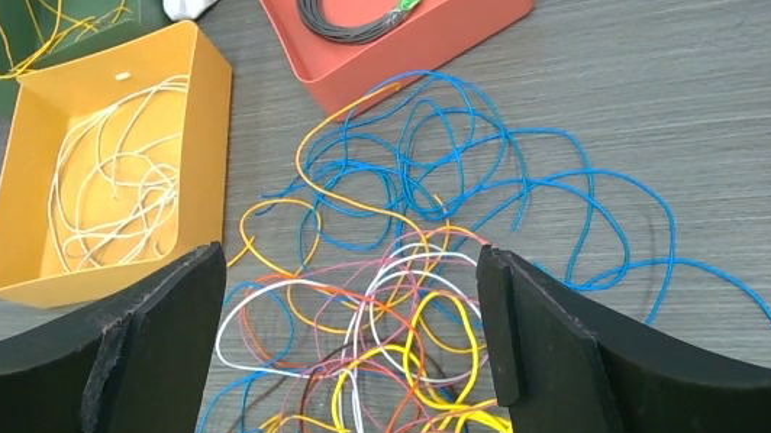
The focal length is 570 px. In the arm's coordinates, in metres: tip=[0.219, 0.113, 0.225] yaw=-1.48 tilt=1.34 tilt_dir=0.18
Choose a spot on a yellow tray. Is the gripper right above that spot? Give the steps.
Yellow tray: at (19, 268)
Spot straight below the gripper: (477, 372)
Offset right in the picture ≈ -0.362 m
Offset up in the picture ≈ 0.096 m
Picture right, in the arm's axes = (cos(yaw), sin(yaw)) = (cos(-1.48), sin(-1.48)) = (0.091, -0.996)
Picture up, in the arm's axes = (-sin(yaw), cos(yaw)) = (0.996, 0.091)
Move = offset right × picture right + offset up × picture up = -0.362 × (0.091, -0.996) + 0.096 × (0.996, 0.091) = (0.063, 0.369) m
Goal = tip + move = (0.219, 0.113) + (0.063, 0.369) = (0.282, 0.482) m
Length of the move = √(0.063² + 0.369²) = 0.374 m
Lined up (within 0.02 m)? 0.374 ≥ 0.02, so no
